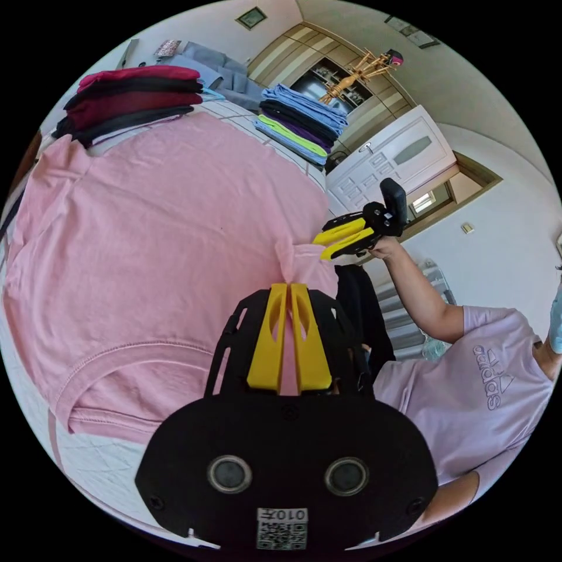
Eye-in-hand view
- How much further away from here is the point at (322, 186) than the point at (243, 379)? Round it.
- Looks like 28 inches.
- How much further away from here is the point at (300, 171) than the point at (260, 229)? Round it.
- Looks like 13 inches.
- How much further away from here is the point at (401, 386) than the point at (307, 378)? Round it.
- Looks like 11 inches.
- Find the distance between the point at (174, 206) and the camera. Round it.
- About 9 inches from the camera.
